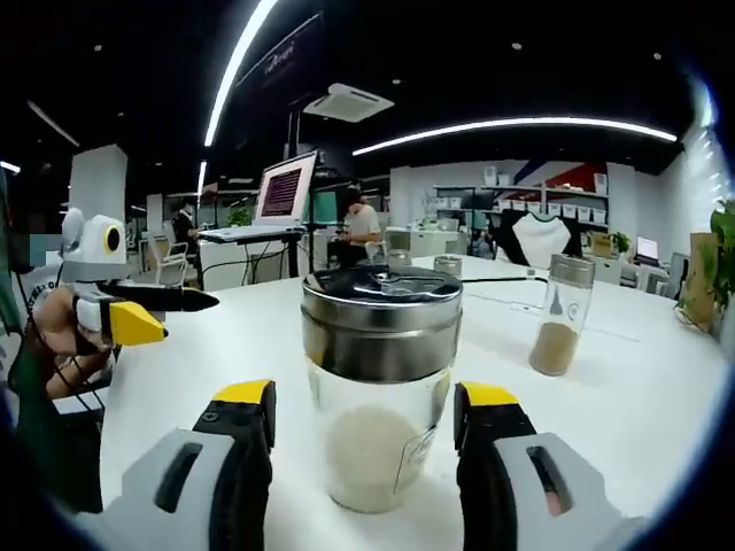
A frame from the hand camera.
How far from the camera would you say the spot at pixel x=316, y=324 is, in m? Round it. Looks like 0.06 m.
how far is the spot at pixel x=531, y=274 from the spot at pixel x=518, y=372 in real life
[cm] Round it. Somewhere around 24 cm.
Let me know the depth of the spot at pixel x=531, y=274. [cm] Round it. Its depth is about 37 cm.
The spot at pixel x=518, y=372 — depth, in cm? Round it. Its depth is about 20 cm.
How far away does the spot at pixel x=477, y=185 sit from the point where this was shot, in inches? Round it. 181 in.
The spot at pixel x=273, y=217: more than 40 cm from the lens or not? yes
